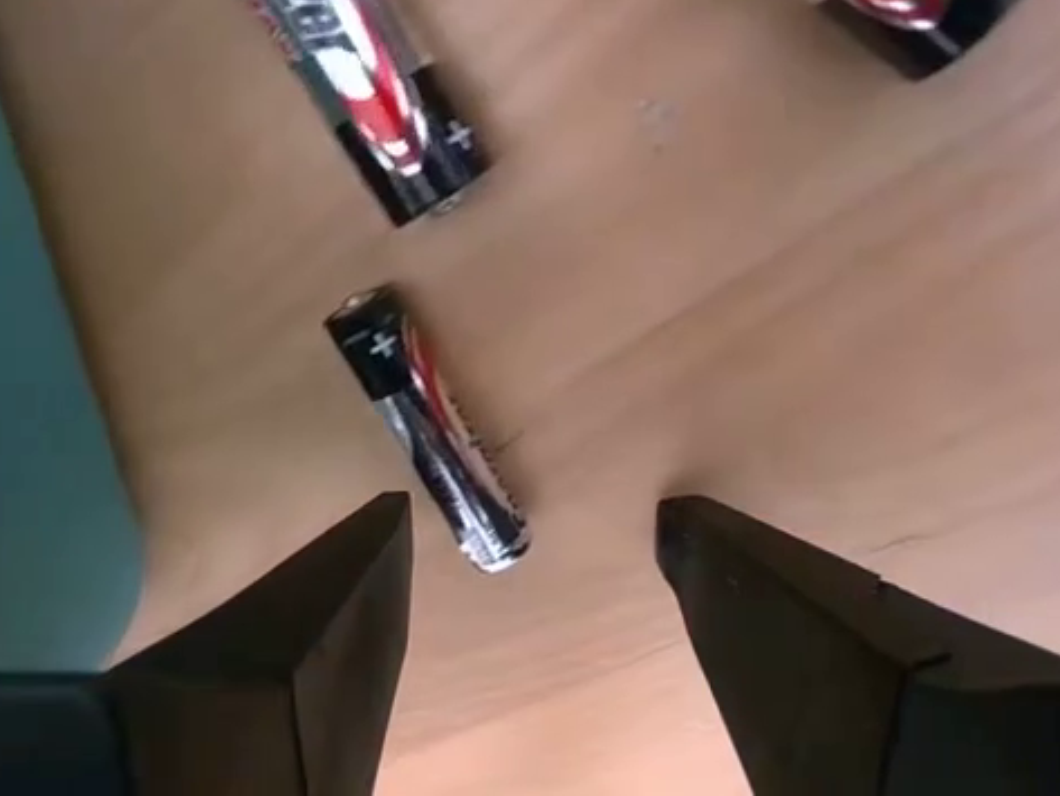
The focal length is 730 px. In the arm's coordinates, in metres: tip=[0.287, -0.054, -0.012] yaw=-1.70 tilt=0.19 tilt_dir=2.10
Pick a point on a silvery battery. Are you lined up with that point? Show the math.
Silvery battery: pixel (357, 59)
Spot straight below the gripper: (541, 525)
Offset right in the picture ≈ -0.020 m
Offset up in the picture ≈ 0.064 m
Picture right, in the arm's axes = (cos(yaw), sin(yaw)) = (cos(-1.70), sin(-1.70)) = (-0.129, -0.992)
Picture up, in the arm's axes = (-sin(yaw), cos(yaw)) = (0.992, -0.129)
Move = offset right * picture right + offset up * picture up = -0.020 * (-0.129, -0.992) + 0.064 * (0.992, -0.129) = (0.066, 0.012) m
Target = tip + move = (0.287, -0.054) + (0.066, 0.012) = (0.353, -0.042) m
Distance to move = sqrt(0.066^2 + 0.012^2) = 0.067 m
Lined up (within 0.02 m)? 0.067 >= 0.02, so no
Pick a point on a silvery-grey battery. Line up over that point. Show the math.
Silvery-grey battery: pixel (375, 335)
Spot straight below the gripper: (541, 525)
Offset right in the picture ≈ -0.021 m
Offset up in the picture ≈ 0.032 m
Picture right, in the arm's axes = (cos(yaw), sin(yaw)) = (cos(-1.70), sin(-1.70)) = (-0.129, -0.992)
Picture up, in the arm's axes = (-sin(yaw), cos(yaw)) = (0.992, -0.129)
Move = offset right * picture right + offset up * picture up = -0.021 * (-0.129, -0.992) + 0.032 * (0.992, -0.129) = (0.034, 0.017) m
Target = tip + move = (0.287, -0.054) + (0.034, 0.017) = (0.321, -0.037) m
Distance to move = sqrt(0.034^2 + 0.017^2) = 0.038 m
Already lined up (within 0.02 m)? 0.038 >= 0.02, so no
